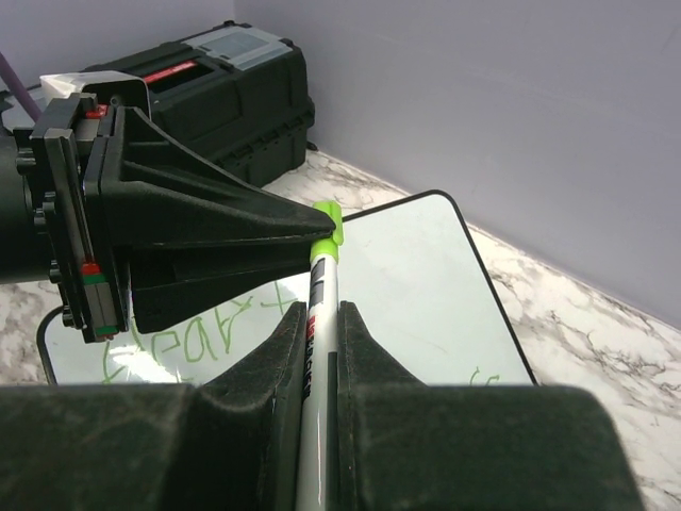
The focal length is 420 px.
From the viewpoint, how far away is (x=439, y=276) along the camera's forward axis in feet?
1.459

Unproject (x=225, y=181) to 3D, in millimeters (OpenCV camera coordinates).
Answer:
(-50, -32, 177)

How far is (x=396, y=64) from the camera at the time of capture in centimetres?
62.0

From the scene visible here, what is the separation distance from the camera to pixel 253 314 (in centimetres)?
37.9

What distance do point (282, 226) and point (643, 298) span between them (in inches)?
24.68

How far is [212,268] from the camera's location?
0.516ft

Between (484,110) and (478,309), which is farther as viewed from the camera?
(484,110)

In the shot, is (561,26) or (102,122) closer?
(102,122)

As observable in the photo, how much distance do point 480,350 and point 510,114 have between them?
1.063 feet

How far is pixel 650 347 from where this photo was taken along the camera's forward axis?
1.812 ft

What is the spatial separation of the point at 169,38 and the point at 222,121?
21.9cm

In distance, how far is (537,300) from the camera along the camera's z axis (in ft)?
1.959

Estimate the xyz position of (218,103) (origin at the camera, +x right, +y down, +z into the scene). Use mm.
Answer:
(-167, -206, 558)

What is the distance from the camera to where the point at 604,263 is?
1.949ft

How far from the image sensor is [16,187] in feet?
0.461

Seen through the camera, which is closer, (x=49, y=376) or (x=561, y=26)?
(x=49, y=376)

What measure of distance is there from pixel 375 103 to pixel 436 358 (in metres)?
0.444

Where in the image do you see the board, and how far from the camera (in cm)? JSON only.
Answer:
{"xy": [426, 282], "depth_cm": 43.8}
